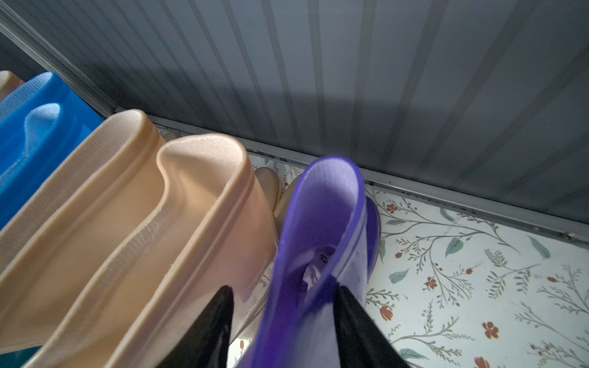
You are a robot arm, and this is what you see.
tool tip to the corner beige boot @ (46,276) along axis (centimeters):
2.5
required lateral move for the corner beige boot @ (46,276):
left
